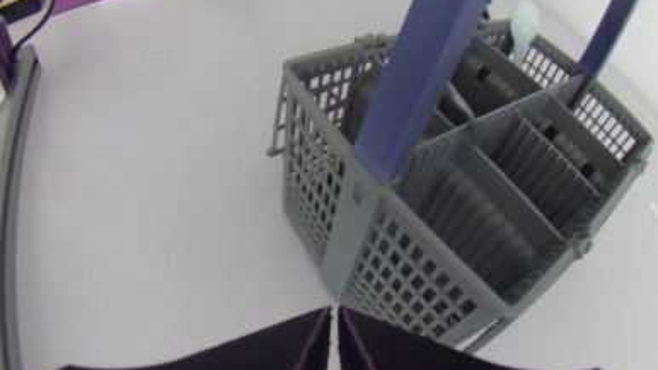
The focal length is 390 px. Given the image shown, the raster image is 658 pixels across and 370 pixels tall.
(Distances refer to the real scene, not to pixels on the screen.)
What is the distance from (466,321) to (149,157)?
0.258 m

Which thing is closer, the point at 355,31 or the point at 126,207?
the point at 126,207

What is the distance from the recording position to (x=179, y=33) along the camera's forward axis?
0.403 m

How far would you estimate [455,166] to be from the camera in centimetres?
18.3

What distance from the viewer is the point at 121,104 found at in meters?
0.318

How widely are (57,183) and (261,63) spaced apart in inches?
8.86

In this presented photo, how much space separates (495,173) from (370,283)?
0.257 feet

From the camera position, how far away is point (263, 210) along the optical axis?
268 mm

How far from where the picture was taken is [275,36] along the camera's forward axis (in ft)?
1.357

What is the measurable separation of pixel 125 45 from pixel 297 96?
32.4 cm

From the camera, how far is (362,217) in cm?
15.8

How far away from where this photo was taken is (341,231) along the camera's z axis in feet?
0.577

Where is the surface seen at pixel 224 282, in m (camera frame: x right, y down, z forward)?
(-0.066, 0.060, 0.231)

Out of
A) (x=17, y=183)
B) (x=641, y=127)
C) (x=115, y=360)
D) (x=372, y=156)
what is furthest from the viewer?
(x=17, y=183)

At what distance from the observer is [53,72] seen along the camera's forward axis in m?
0.344

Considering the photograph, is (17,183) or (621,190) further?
(17,183)

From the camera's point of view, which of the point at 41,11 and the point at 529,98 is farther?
the point at 41,11

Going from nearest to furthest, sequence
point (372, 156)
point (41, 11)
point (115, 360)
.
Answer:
point (372, 156), point (115, 360), point (41, 11)

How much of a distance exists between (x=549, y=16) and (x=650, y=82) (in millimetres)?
246

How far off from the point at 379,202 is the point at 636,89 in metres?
0.697

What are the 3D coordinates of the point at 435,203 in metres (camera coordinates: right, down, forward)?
(0.055, 0.009, 0.195)

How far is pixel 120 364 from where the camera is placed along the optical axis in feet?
0.614

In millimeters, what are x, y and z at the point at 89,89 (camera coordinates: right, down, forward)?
(-240, -100, 329)
